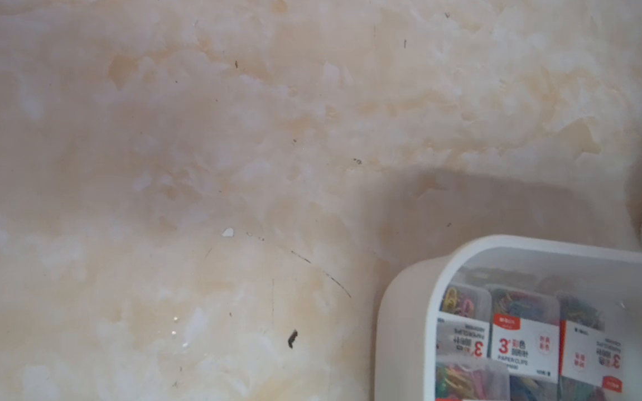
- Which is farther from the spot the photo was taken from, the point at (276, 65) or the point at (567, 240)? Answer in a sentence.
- Of the point at (276, 65) and the point at (567, 240), the one sitting further away is the point at (567, 240).
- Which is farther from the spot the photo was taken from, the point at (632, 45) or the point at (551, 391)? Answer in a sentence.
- Of the point at (632, 45) and the point at (551, 391), the one sitting further away is the point at (632, 45).
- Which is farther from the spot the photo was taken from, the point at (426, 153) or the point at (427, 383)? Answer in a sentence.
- Of the point at (426, 153) and the point at (427, 383), the one sitting further away is the point at (426, 153).
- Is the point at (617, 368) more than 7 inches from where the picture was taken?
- Yes
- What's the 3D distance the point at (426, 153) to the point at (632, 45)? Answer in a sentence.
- The vector from the point at (426, 153) to the point at (632, 45) has a length of 9.7 inches.
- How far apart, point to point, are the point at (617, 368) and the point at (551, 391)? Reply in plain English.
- Straight-line distance, the point at (617, 368) to the point at (551, 391): 2.5 inches.
